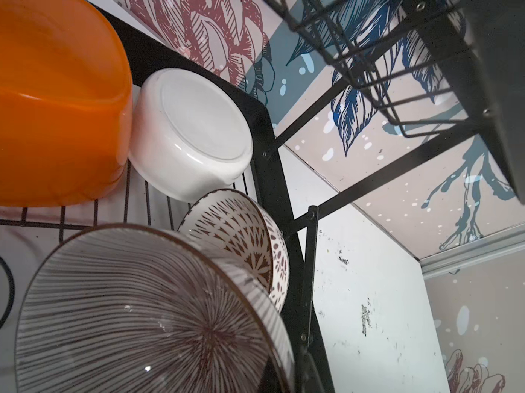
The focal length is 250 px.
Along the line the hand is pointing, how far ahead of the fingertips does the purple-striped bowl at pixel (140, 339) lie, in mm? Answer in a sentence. Looking down the gripper's axis, the fingertips are behind the purple-striped bowl at pixel (140, 339) by 28 mm.
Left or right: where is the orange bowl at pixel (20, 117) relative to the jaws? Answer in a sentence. With respect to the fingers, the orange bowl at pixel (20, 117) is located on the left.
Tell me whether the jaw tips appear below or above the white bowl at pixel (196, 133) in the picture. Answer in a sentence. The jaw tips appear below the white bowl at pixel (196, 133) in the picture.
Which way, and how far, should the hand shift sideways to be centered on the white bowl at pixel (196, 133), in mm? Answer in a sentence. Lining my fingers up with the white bowl at pixel (196, 133) takes a sideways move of 72 mm to the left.
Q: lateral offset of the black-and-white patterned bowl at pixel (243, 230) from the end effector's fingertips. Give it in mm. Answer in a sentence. The left/right gap between the gripper fingers and the black-and-white patterned bowl at pixel (243, 230) measures 36 mm to the left.
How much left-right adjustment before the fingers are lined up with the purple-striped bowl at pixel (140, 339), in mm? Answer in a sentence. The TCP must translate sideways to align with the purple-striped bowl at pixel (140, 339), by 73 mm to the left.
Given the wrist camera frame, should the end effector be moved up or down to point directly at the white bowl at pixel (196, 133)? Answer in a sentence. Per the wrist feed, pointing the jaws at the white bowl at pixel (196, 133) needs a move up.
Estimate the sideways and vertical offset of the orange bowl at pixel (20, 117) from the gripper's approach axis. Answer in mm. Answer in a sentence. It's 123 mm to the left and 75 mm up in the gripper's frame.
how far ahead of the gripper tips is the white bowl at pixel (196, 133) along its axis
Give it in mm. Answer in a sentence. The axial distance from the jaws to the white bowl at pixel (196, 133) is 152 mm.
